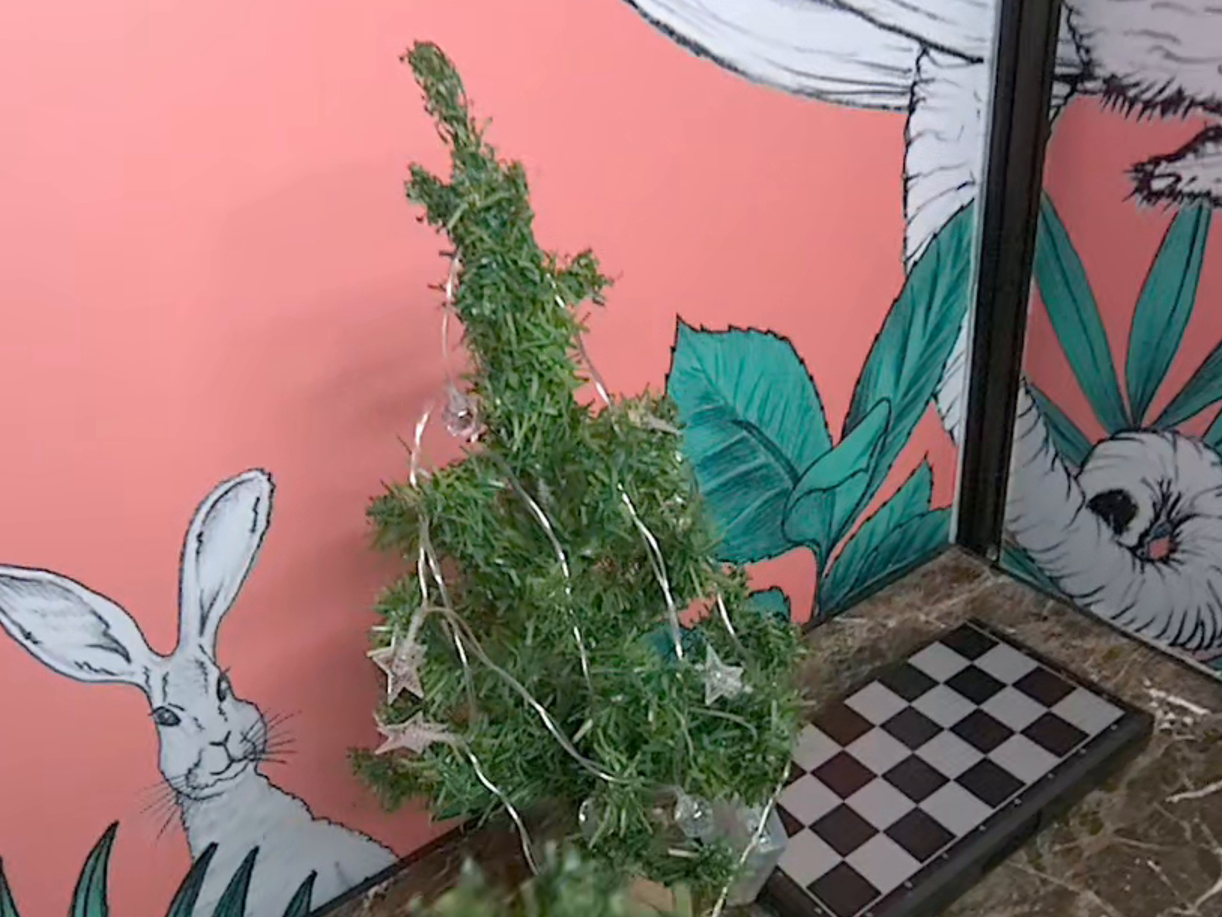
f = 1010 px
**Question:** teleop here, will the checkered board fit between the pads at 7 centimeters open? Write 1 for yes and 0 for no.
**Answer:** 0

**Question:** How far does the checkered board lie from the point of view of this shot (centimeters)?
**Answer:** 67.4

